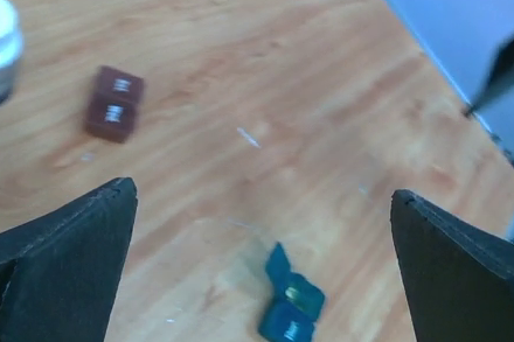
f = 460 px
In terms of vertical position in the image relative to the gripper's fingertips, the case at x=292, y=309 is further down.
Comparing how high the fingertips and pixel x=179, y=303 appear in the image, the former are higher.
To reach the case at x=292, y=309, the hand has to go right.
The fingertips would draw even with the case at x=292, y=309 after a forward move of 49 mm.
